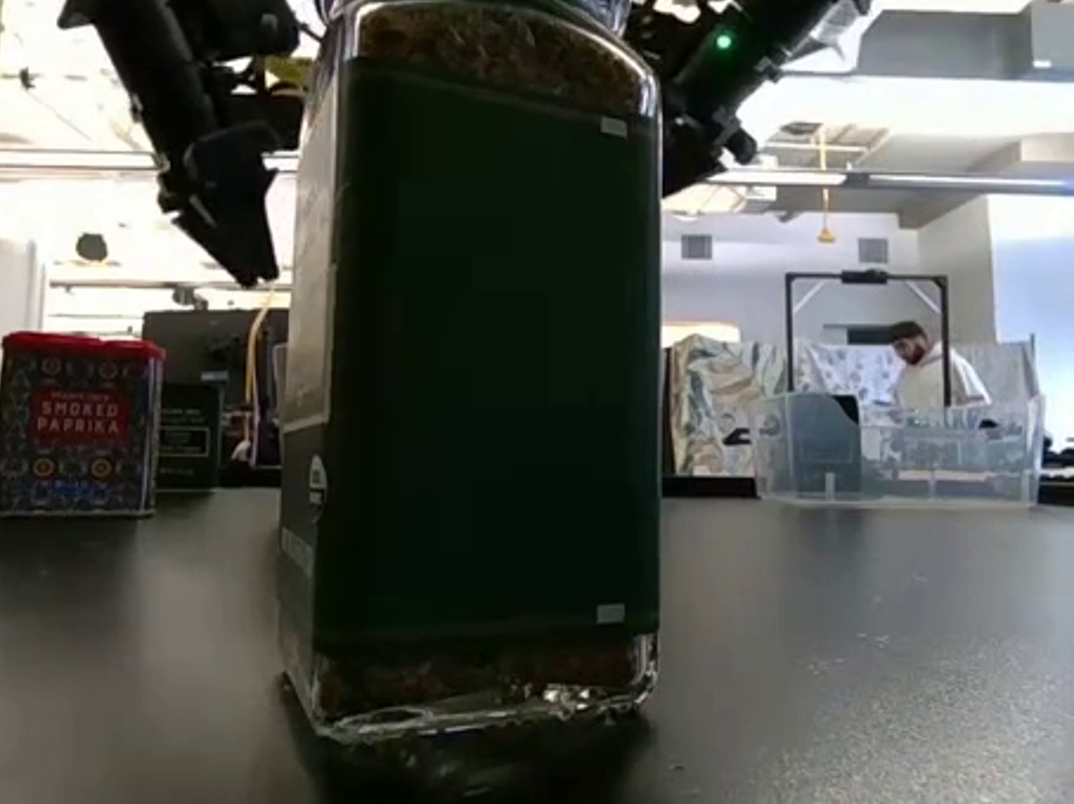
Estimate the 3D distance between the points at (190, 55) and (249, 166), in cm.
9.5
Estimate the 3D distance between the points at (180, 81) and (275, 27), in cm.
9.2
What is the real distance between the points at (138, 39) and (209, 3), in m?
0.059
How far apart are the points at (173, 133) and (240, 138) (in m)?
0.078
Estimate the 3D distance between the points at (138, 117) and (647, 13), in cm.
36.5
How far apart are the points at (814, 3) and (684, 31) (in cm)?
8.6
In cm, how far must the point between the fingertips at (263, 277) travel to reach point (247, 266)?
3.2
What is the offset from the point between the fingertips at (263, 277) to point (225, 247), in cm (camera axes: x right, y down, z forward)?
-3.5, -2.6, 1.6
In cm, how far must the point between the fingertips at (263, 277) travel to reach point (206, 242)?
5.6
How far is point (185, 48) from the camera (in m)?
0.529
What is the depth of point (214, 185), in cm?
50.2
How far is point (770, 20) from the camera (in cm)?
51.2
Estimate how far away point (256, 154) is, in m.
0.489
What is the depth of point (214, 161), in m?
0.476
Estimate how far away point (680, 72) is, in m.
0.547
